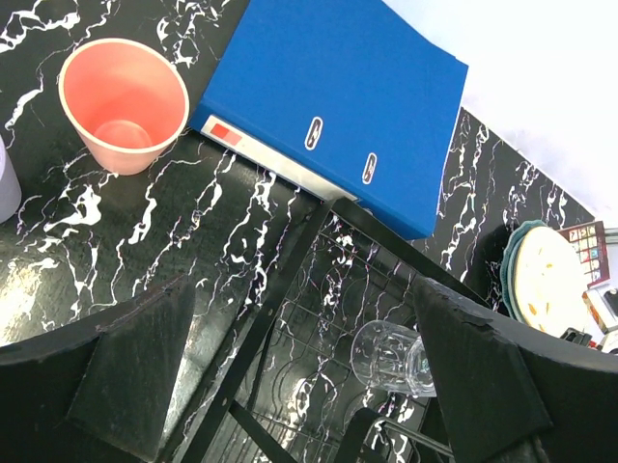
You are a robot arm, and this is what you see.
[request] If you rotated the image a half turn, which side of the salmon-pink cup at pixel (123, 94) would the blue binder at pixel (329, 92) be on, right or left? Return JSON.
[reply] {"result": "left"}
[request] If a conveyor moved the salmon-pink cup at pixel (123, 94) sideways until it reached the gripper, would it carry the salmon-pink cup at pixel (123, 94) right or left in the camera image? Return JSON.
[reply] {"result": "right"}
